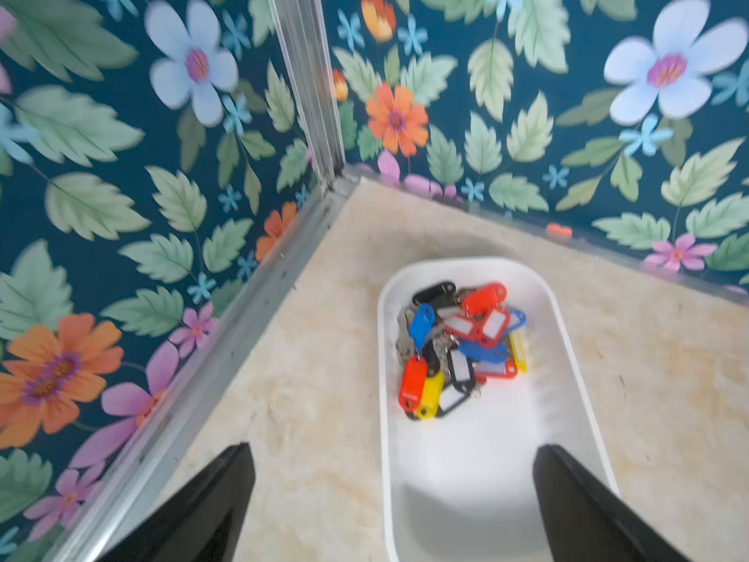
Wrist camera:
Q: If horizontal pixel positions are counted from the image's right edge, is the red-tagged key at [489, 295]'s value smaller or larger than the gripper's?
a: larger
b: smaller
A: b
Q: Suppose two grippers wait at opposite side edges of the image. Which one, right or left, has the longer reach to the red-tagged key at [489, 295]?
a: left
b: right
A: a
